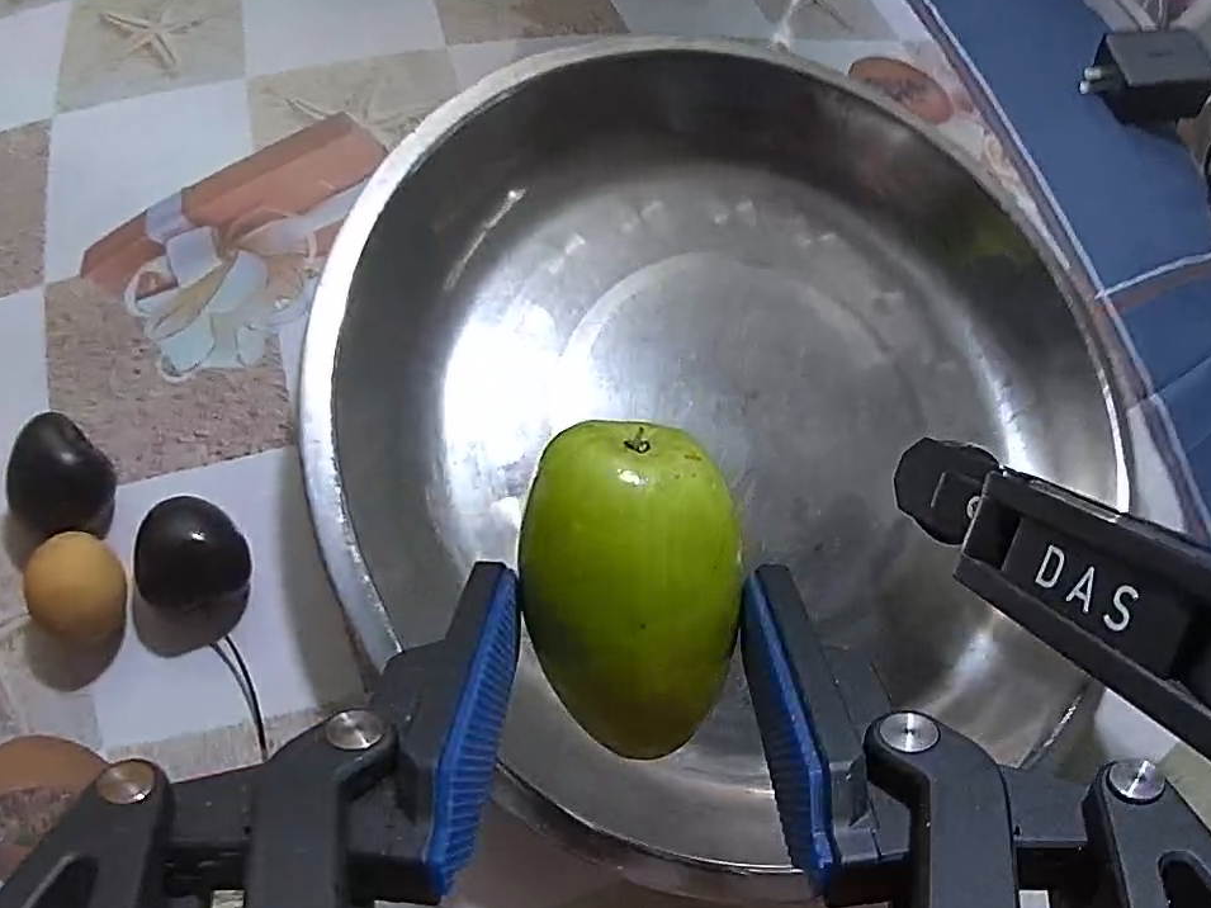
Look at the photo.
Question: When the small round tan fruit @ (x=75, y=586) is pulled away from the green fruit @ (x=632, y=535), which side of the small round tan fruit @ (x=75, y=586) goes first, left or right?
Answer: left

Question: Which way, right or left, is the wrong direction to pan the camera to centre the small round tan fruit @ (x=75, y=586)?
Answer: right

